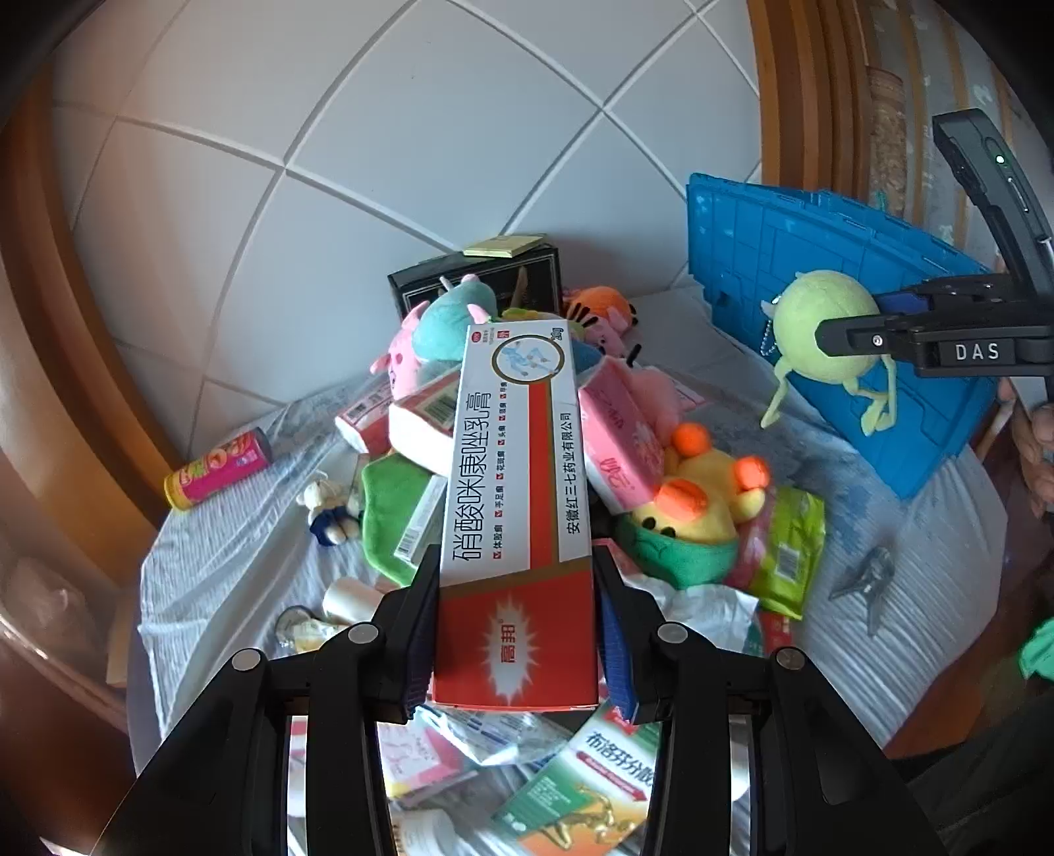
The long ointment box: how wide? 3.8 centimetres
